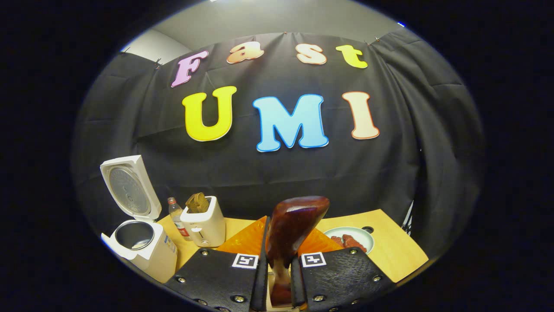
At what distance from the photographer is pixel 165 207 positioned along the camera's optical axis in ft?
2.064

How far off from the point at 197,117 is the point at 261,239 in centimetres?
70.9

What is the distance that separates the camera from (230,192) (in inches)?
25.60

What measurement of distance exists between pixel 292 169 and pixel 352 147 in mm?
326

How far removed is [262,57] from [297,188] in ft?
2.744

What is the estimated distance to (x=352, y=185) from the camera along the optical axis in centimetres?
62.9

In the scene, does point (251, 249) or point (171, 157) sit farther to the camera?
point (171, 157)

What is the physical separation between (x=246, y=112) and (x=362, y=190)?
0.748 metres

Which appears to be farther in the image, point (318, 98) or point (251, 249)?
point (318, 98)

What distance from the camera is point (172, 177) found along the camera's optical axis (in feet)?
2.036

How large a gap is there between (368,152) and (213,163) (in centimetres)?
79.2

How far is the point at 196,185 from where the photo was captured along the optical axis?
25.01 inches

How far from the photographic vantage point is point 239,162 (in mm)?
641

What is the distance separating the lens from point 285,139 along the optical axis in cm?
63.9

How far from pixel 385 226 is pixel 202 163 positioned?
0.906 m

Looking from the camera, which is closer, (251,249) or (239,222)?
(251,249)

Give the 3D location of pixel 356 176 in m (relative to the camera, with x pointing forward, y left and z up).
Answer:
(0.625, -0.399, -0.105)

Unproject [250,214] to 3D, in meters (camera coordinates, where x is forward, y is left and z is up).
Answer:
(0.664, 0.145, -0.333)

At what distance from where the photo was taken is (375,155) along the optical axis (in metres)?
0.608

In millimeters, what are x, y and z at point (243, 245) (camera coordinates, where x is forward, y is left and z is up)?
(78, 24, -70)

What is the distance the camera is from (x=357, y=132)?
619 millimetres
